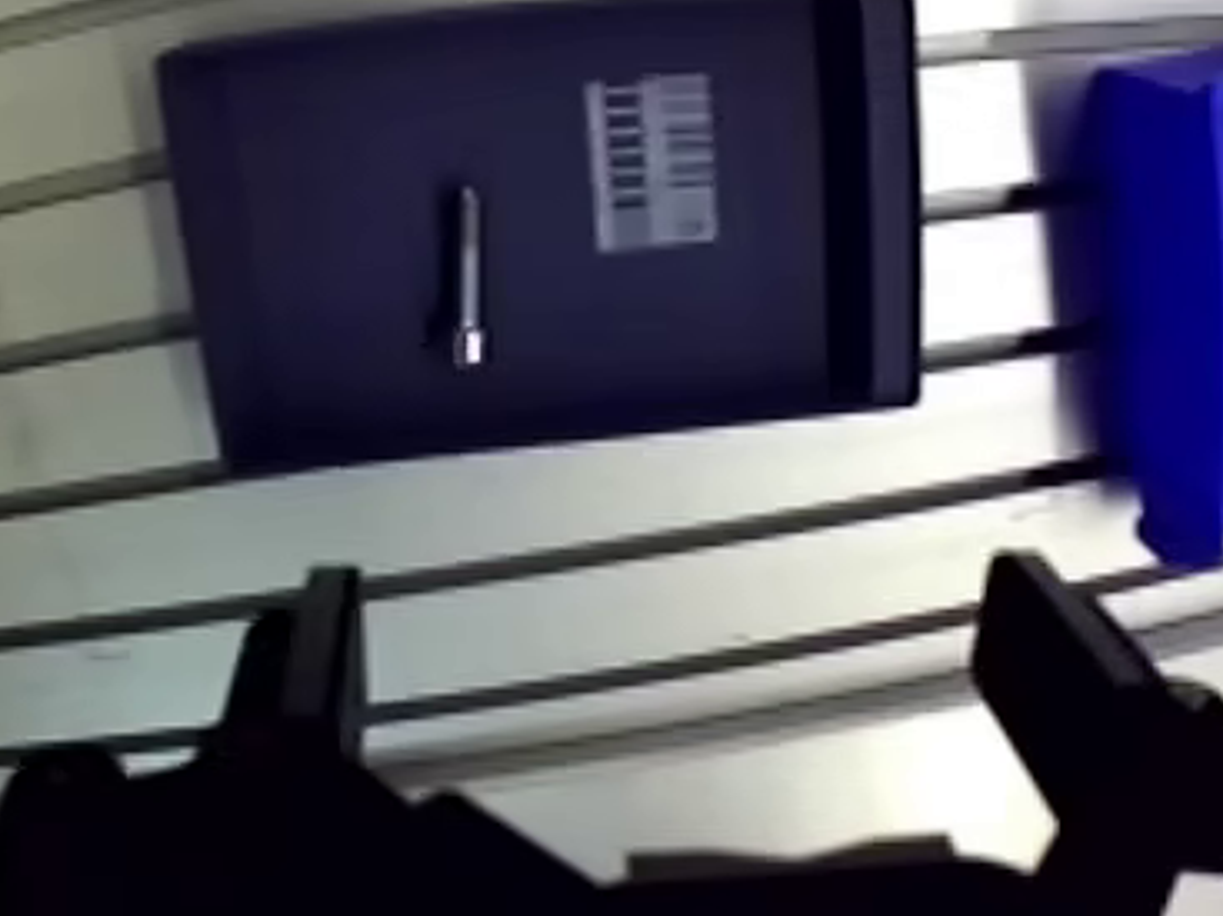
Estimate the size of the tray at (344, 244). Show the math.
Real size ≈ 20.8 cm
Opposite edges: (185, 260), (918, 183)
Apparent size = √((918 - 185)² + (260 - 183)²) = 737 px
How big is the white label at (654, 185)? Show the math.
Real size ≈ 5.0 cm
Opposite edges: (648, 78), (658, 248)
Apparent size = √((658 - 648)² + (248 - 78)²) = 170 px
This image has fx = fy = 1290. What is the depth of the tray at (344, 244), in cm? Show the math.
Distance from the camera = focal length · real size / apparent size = 1290 · 20.8 / 737 = 36.4 cm
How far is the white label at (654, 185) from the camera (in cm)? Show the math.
Distance from the camera = focal length · real size / apparent size = 1290 · 5.0 / 170 = 37.9 cm
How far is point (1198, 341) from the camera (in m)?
0.331
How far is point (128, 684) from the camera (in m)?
0.437
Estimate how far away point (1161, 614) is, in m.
0.434
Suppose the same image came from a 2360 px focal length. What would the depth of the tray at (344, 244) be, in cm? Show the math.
Distance from the camera = focal length · real size / apparent size = 2360 · 20.8 / 737 = 66.6 cm
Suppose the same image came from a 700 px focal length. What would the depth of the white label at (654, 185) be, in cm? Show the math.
Distance from the camera = focal length · real size / apparent size = 700 · 5.0 / 170 = 20.6 cm
